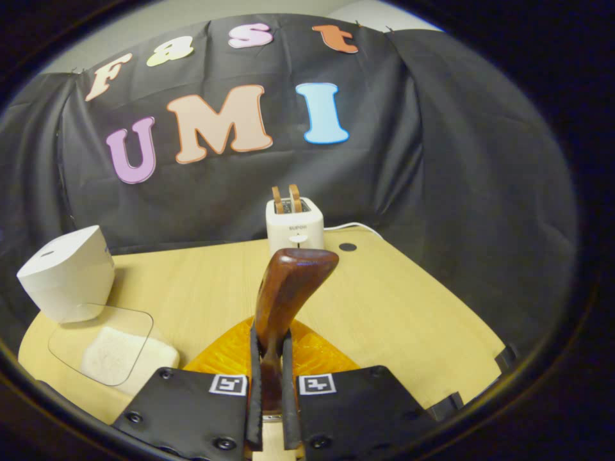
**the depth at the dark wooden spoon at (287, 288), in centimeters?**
Roughly 8.4 cm

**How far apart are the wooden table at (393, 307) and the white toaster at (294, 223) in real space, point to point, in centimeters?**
Roughly 28.5 cm

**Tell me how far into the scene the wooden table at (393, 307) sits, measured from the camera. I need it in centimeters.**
Roughly 36.7 cm

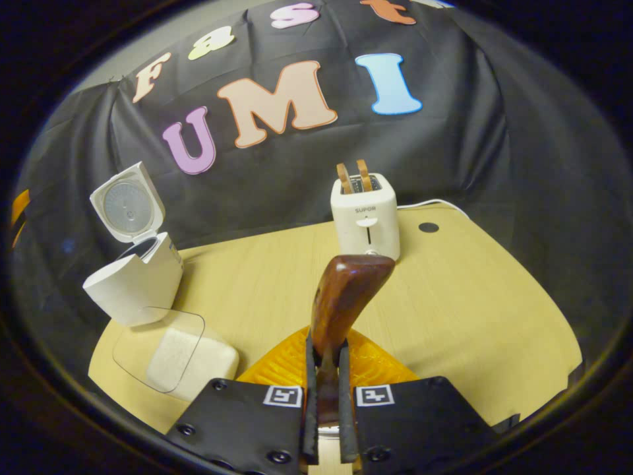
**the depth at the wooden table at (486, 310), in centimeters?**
Roughly 25.3 cm

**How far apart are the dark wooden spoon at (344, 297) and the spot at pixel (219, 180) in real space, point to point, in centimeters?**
Roughly 81.3 cm

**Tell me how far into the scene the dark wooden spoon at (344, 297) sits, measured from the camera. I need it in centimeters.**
Roughly 8.3 cm

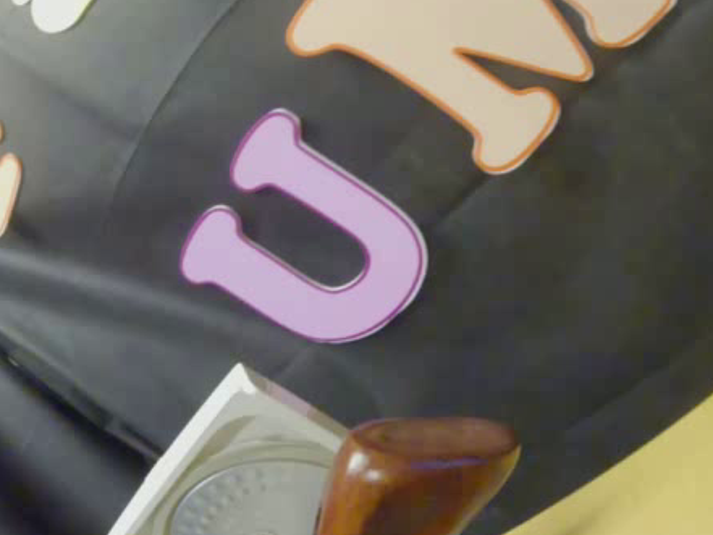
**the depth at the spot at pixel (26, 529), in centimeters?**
Roughly 50.3 cm

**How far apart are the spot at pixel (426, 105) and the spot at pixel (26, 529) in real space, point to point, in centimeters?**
Roughly 76.6 cm

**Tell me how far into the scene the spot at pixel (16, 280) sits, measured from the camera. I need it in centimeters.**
Roughly 74.9 cm

